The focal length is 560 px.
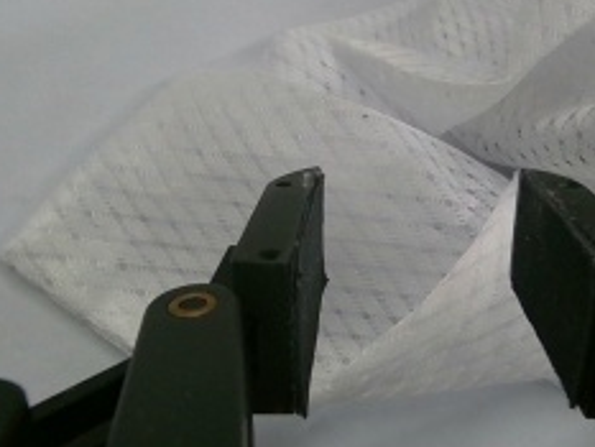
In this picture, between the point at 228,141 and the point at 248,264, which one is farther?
the point at 228,141

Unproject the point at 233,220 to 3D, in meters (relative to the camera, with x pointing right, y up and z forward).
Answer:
(-0.018, 0.001, 0.165)

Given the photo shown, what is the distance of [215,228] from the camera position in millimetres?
164

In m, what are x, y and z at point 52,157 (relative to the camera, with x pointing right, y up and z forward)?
(-0.068, 0.019, 0.163)

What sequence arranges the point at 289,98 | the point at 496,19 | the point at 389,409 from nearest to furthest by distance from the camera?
the point at 389,409 < the point at 289,98 < the point at 496,19

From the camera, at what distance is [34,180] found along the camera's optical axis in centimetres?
16.0

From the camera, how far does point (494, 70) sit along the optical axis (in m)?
0.206

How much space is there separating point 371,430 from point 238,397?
0.100 m

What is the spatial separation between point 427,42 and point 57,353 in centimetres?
16.1

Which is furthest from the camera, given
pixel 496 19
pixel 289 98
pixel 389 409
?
pixel 496 19

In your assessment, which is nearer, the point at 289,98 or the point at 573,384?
the point at 573,384

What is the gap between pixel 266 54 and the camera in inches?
7.48

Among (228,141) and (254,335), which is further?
(228,141)

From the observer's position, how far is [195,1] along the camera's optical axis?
19.4 cm

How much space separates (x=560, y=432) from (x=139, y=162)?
0.487 ft

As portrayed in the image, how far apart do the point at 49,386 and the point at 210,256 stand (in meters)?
0.049

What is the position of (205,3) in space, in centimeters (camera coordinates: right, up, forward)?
(-3.1, 7.6, 19.5)

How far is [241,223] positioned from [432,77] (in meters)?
0.086

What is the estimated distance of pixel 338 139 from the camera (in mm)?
180

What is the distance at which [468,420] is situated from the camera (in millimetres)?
155

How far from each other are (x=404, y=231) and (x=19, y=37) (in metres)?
0.131

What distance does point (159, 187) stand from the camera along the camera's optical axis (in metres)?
0.165

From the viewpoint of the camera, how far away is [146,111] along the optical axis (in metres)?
0.174
